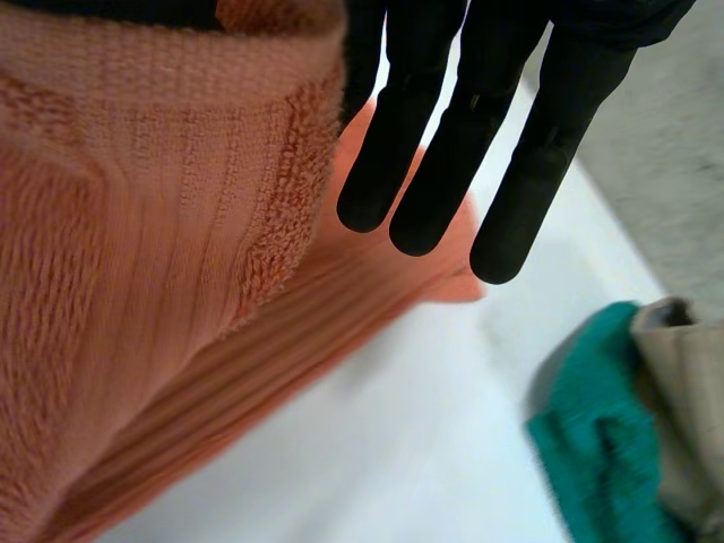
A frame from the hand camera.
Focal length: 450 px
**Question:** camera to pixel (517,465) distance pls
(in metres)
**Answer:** 0.234m

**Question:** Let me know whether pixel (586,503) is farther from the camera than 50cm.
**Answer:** No

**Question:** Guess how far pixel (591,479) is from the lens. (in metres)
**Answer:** 0.227m

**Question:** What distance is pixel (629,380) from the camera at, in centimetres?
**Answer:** 23.7cm

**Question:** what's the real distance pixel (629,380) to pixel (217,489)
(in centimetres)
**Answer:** 21.2cm

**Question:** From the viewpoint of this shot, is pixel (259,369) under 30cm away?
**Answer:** Yes

